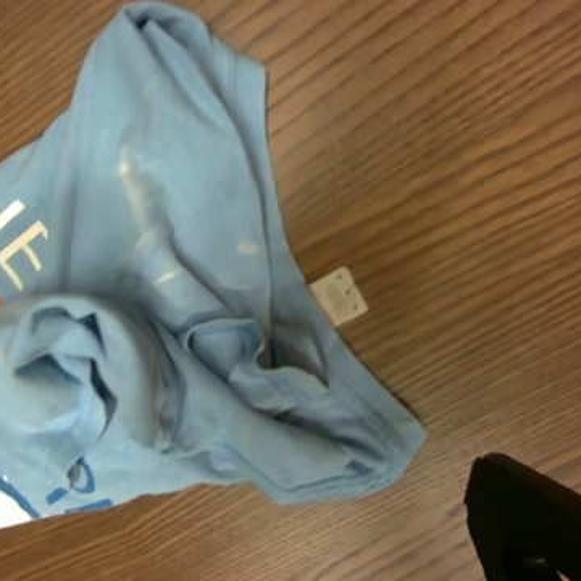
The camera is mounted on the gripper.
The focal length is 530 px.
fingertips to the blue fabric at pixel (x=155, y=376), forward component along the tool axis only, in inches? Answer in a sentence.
Moving straight along its axis, the tool tip reaches the level of the blue fabric at pixel (x=155, y=376) after 5 inches.

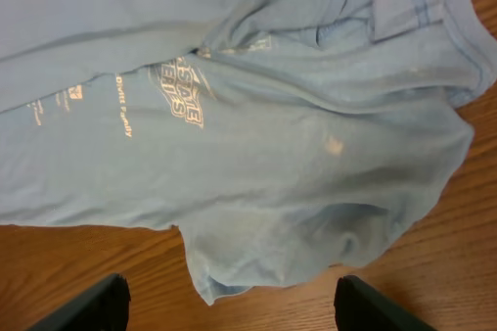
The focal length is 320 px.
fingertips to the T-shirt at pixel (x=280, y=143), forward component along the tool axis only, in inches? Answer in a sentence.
Moving straight along its axis, the tool tip reaches the level of the T-shirt at pixel (x=280, y=143) after 8 inches.

